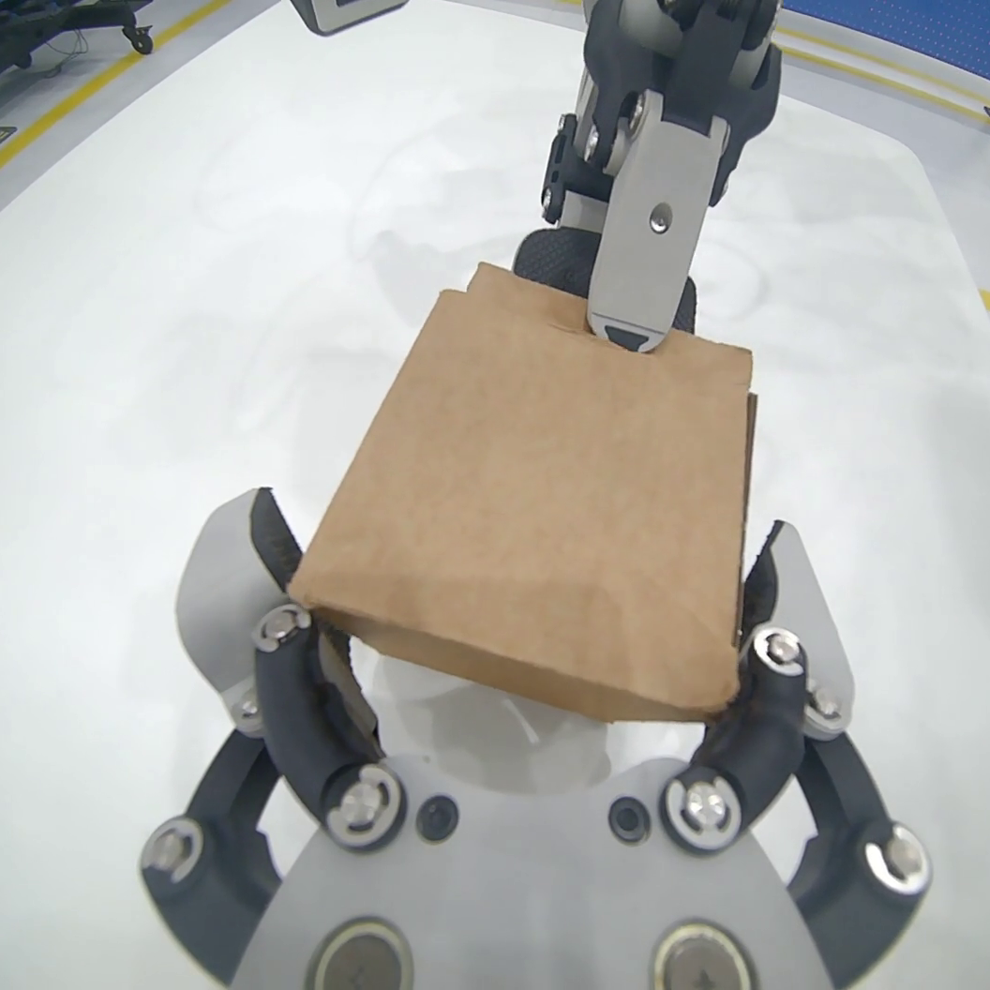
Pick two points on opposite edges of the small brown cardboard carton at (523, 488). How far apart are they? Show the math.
Actual size ≈ 7.9 cm
Endpoints: (366, 436), (741, 560)
Size in the image = √((741 − 366)² + (560 − 436)²) = 395 px
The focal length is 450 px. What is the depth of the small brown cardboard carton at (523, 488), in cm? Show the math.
Depth = focal length × actual size ÷ size in the image = 450 × 7.9 ÷ 395 = 9.0 cm
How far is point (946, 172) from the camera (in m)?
1.59
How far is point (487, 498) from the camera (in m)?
0.09
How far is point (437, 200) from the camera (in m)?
0.25
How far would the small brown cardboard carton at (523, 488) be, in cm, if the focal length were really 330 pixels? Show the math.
Depth = focal length × actual size ÷ size in the image = 330 × 7.9 ÷ 395 = 6.6 cm
